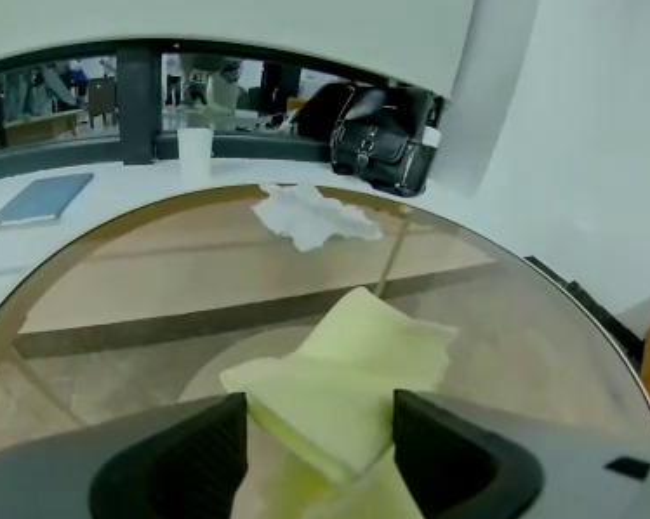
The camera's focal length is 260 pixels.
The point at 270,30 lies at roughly 18.4 inches from the camera.
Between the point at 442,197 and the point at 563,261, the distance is 45.5 inches.
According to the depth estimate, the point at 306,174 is 26.9 inches from the camera.
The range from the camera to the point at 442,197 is 30.7 inches.
